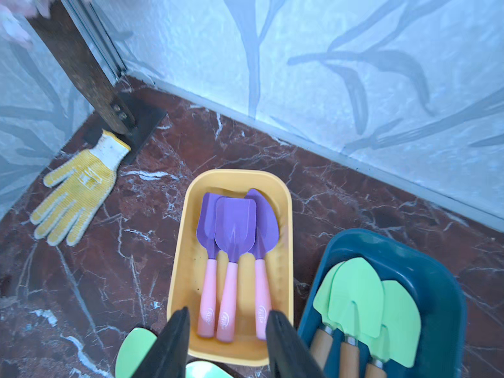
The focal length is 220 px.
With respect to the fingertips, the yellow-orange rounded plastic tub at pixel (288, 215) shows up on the right side of the frame.
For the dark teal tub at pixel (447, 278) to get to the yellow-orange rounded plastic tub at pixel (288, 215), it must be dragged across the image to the left.
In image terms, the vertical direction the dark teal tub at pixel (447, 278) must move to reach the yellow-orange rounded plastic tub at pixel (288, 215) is up.
